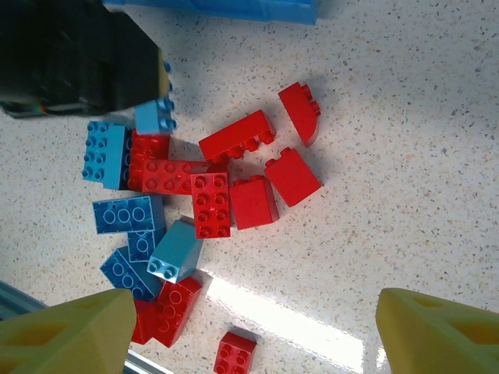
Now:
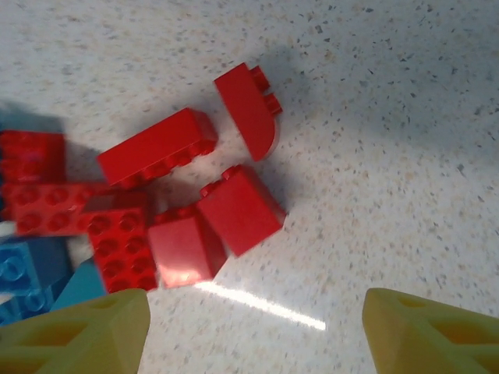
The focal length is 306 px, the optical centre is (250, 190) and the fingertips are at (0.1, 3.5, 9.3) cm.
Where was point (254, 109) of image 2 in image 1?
[303, 110]
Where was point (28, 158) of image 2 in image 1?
[148, 146]
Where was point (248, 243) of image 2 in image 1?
[297, 197]
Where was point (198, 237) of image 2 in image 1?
[263, 193]
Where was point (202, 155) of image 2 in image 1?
[265, 144]
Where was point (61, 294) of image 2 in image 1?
[162, 239]
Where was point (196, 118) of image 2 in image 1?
[264, 116]
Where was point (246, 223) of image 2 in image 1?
[296, 183]
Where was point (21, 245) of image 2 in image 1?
[147, 197]
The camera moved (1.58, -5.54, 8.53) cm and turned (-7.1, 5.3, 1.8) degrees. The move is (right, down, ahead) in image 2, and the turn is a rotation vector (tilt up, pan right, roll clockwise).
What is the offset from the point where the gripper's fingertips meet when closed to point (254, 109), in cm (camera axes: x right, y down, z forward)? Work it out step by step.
Same point in image 1: (303, 110)
Lens distortion: small
Without the rotation = (303, 110) rotated by (7.1, -5.3, -1.8) degrees = (273, 68)
Parallax in y = 68 - 109 = -41 px
Pixels from centre = 68 - 190 = -122 px
Depth = (focal length × move down - pixels from centre × move ahead) / parallax = (306 × (-5.54) - (-122) × 8.53) / (-41) = (-1695.24 - (-1040.66)) / (-41) = -654.58 / (-41) = 16.0 cm
Right of the camera = (x - centre x) × depth / focal length = (254 - 250) × 16.0 / 306 = 0.2 cm
Down from the camera = (y - centre y) × depth / focal length = (109 - 190) × 16.0 / 306 = -4.2 cm
From the fingertips = (right, down, depth) - fingertips = (0.2, -4.2, 16.0) - (0.1, 3.5, 9.3) = (0.1, -7.7, 6.7) cm
Between the fingers? no
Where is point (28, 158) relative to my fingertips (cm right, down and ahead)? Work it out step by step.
Same point in image 1: (148, 146)
Lens distortion: small
Without the rotation = (148, 146) rotated by (7.1, -5.3, -1.8) degrees = (110, 108)
Parallax in x = 110 - 28 = 82 px
Pixels from centre = 110 - 250 = -140 px
Depth = (focal length × move right - pixels from centre × move ahead) / parallax = (306 × 1.58 - (-140) × 8.53) / 82 = (483.48 - (-1194.2)) / 82 = 1677.68 / 82 = 20.5 cm
Right of the camera ≈ -15.1 cm
Down from the camera ≈ -2.1 cm
From the fingertips = (right, down, depth) - fingertips = (-15.1, -2.1, 20.5) - (0.1, 3.5, 9.3) = (-15.2, -5.6, 11.2) cm
Between the fingers? no
